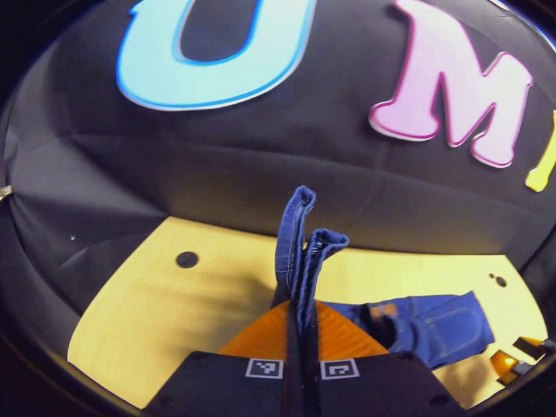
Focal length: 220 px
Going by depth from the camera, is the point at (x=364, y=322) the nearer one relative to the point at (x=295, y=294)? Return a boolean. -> False
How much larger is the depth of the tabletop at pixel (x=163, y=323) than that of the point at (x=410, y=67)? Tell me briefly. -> It's 10.6 cm deeper.
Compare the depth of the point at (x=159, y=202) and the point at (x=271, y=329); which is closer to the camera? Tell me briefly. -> It's the point at (x=271, y=329).
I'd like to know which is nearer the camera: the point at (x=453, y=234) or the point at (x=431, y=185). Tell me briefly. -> Closer: the point at (x=431, y=185)
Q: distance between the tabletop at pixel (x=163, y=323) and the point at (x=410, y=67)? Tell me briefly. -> Straight line: 57.1 cm.
